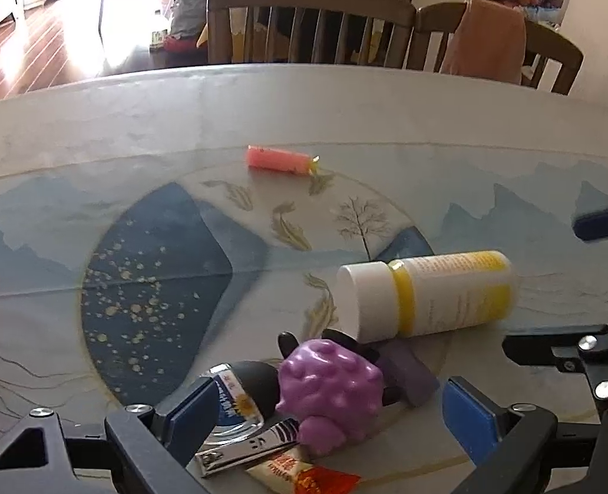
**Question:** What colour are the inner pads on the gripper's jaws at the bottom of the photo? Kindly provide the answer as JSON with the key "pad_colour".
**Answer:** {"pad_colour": "blue"}

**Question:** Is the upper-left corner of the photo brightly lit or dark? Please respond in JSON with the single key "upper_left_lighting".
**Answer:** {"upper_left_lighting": "brightly lit"}

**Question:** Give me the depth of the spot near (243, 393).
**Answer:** Approximately 20 cm

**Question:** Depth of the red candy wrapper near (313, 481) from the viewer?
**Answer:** Approximately 17 cm

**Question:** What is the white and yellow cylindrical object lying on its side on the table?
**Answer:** It is a bottle with a white cap.

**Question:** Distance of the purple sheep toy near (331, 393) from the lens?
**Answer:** Approximately 18 cm

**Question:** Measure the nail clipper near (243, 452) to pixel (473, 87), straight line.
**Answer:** Approximately 52 cm

